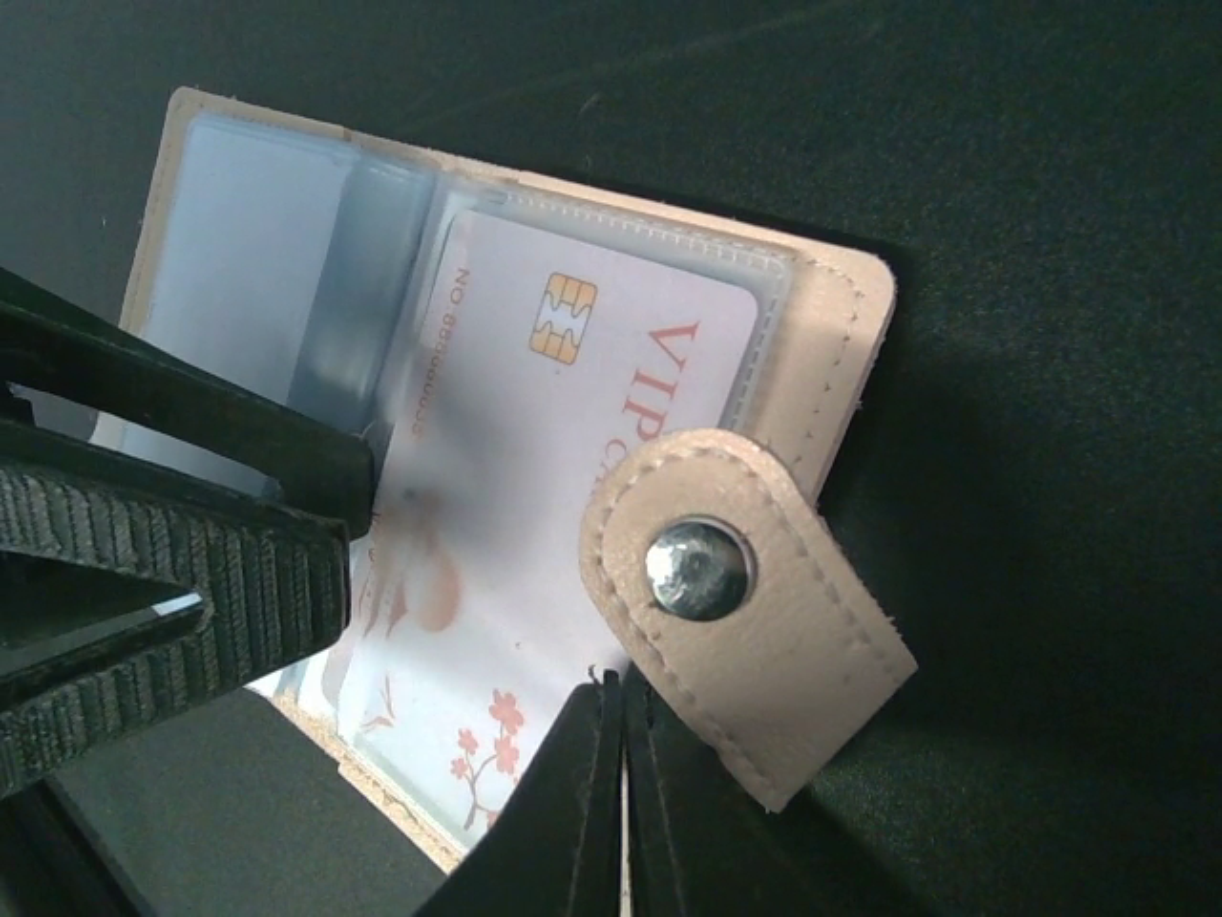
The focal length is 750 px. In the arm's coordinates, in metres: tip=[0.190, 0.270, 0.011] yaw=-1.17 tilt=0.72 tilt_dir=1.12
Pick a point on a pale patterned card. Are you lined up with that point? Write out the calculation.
Pale patterned card: pixel (562, 352)
Where the gripper would land if lowered vertically: (646, 710)
Gap right in the image ~ -0.010 m
Gap up in the image ~ 0.049 m
Image right, in the arm's axes = (cos(yaw), sin(yaw)) = (cos(-1.17), sin(-1.17)) = (0.390, -0.921)
Image up, in the arm's axes = (-sin(yaw), cos(yaw)) = (0.921, 0.390)
Move = gap right * image right + gap up * image up = -0.010 * (0.390, -0.921) + 0.049 * (0.921, 0.390) = (0.041, 0.028) m
Goal = tip + move = (0.190, 0.270) + (0.041, 0.028) = (0.231, 0.298) m
Distance to move = sqrt(0.041**2 + 0.028**2) = 0.050 m
Lined up (within 0.02 m)? 0.050 >= 0.02, so no
